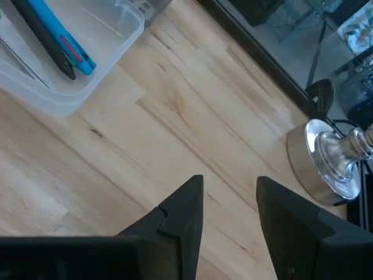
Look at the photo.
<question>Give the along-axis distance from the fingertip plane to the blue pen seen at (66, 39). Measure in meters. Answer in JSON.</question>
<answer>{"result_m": 0.128}</answer>
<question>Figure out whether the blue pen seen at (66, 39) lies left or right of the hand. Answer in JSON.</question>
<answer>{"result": "left"}</answer>
